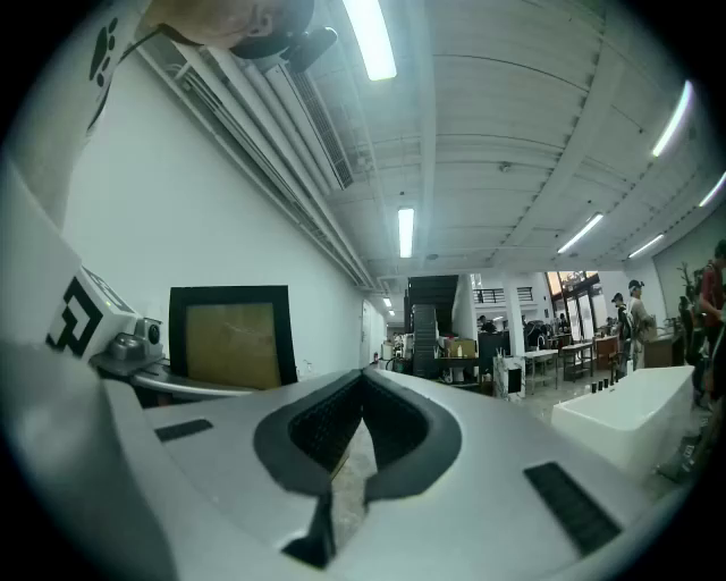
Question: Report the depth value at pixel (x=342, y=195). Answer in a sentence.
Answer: The distance between the lens and pixel (x=342, y=195) is 199.7 centimeters.

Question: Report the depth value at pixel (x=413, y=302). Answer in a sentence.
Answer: The distance between the lens and pixel (x=413, y=302) is 448.6 centimeters.

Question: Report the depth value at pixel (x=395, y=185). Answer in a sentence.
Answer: The distance between the lens and pixel (x=395, y=185) is 180.9 centimeters.

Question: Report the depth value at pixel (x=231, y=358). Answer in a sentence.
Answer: The distance between the lens and pixel (x=231, y=358) is 12.1 centimeters.

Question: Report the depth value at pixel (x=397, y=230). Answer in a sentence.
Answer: The distance between the lens and pixel (x=397, y=230) is 264.1 centimeters.

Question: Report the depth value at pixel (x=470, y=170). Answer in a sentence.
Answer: The distance between the lens and pixel (x=470, y=170) is 146.5 centimeters.

